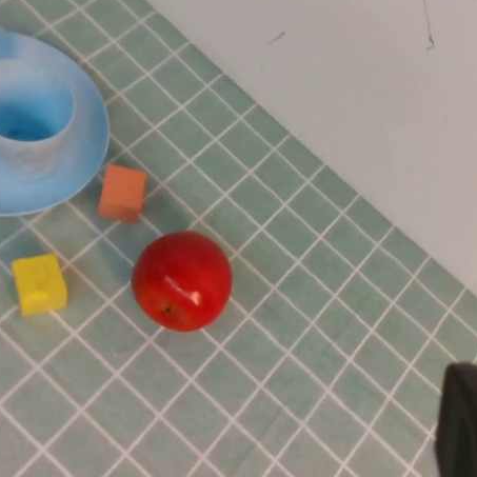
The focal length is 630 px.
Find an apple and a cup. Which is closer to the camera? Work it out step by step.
Apple: pixel (181, 279), depth ≈ 49.6 cm
Cup: pixel (24, 112), depth ≈ 55.9 cm
Compare the depths: 49.6 < 55.9
Closer to the camera: apple
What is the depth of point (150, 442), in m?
0.51
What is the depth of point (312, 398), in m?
0.57
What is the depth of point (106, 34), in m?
0.64
